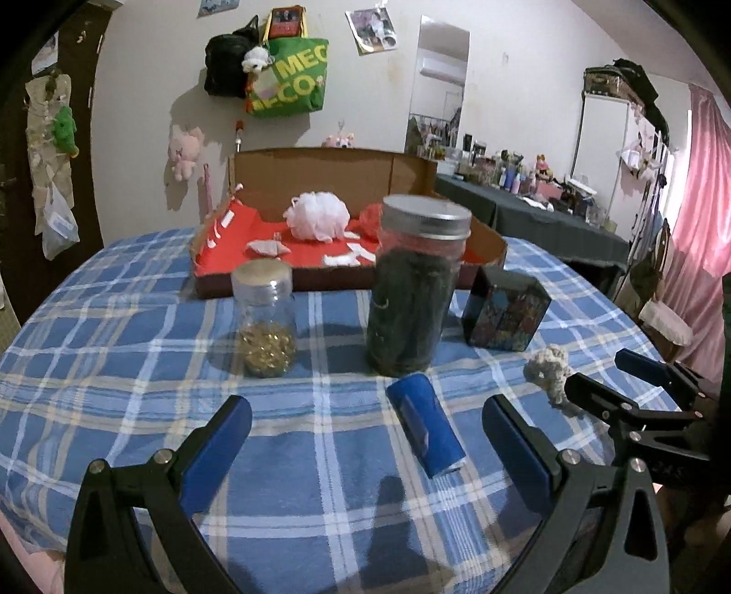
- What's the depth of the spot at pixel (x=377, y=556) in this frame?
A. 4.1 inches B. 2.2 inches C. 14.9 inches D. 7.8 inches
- A. 4.1 inches
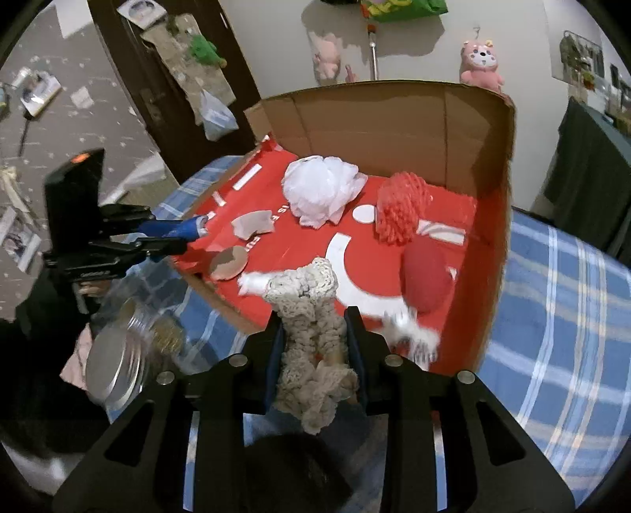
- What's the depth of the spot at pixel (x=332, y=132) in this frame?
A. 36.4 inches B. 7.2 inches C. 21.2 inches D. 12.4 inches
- D. 12.4 inches
